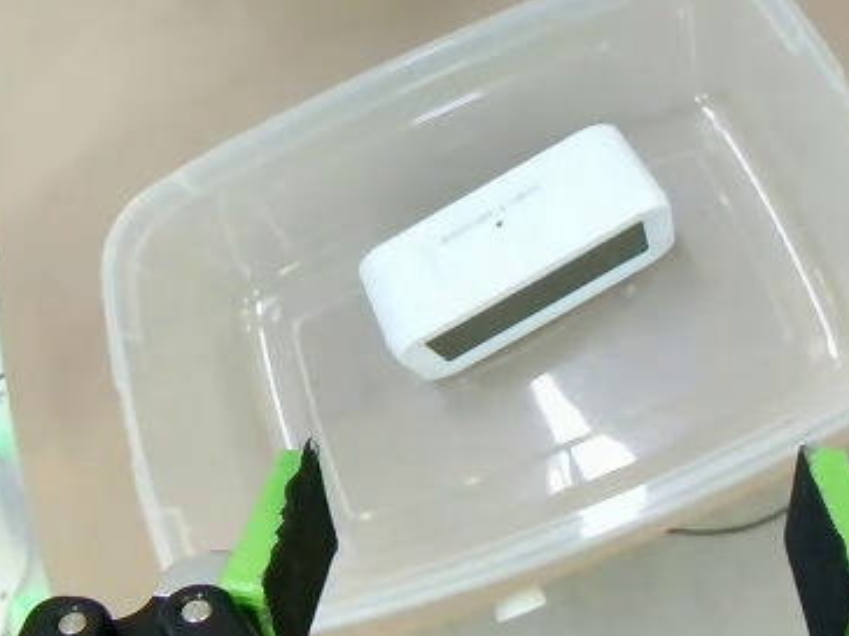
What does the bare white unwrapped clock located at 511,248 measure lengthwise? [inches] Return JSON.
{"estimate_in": 5.2}
